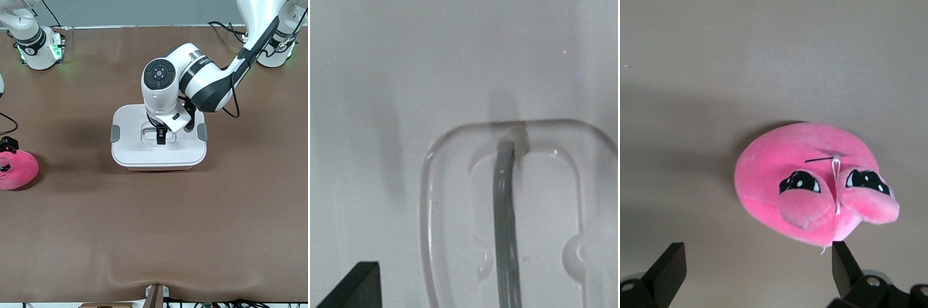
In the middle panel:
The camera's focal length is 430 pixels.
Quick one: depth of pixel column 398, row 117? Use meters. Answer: 0.20 m
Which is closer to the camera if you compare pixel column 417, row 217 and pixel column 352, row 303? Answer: Pixel column 352, row 303
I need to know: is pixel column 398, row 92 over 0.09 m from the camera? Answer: Yes
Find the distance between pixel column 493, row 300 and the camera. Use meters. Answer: 0.21 m
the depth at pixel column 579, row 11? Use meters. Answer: 0.16 m
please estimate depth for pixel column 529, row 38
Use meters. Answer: 0.17 m
